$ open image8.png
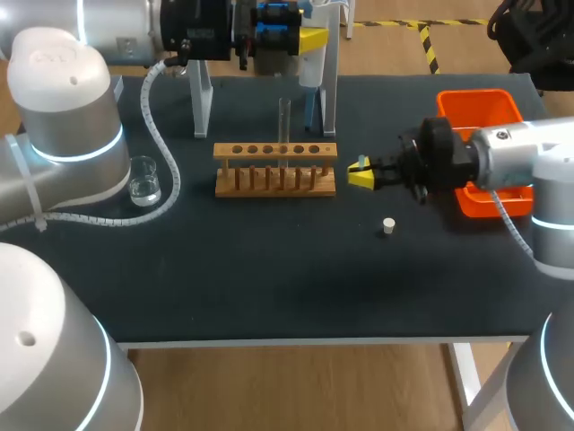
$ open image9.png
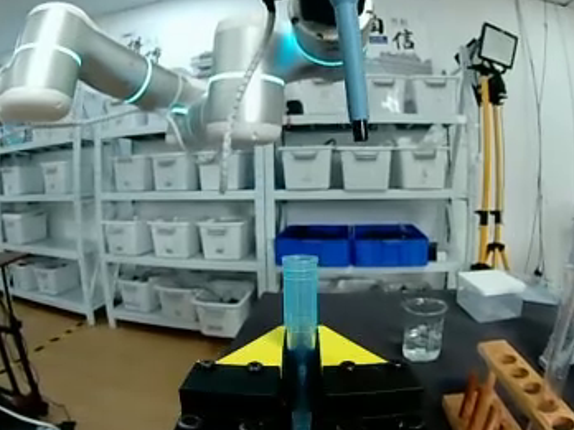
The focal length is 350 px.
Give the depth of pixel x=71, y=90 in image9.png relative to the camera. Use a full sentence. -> Measured from the camera, pixel x=71, y=90 in image9.png is 0.43 meters away.
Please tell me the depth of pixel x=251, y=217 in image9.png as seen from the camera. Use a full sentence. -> In camera coordinates, pixel x=251, y=217 in image9.png has a depth of 2.18 meters.
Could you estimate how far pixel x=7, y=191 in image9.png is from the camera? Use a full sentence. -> Measured from the camera, pixel x=7, y=191 in image9.png is 2.30 meters away.
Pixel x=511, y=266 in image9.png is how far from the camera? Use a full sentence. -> Seen from the camera, pixel x=511, y=266 in image9.png lies at a depth of 2.23 meters.
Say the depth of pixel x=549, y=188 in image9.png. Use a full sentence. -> Pixel x=549, y=188 in image9.png lies at roughly 2.15 meters from the camera.
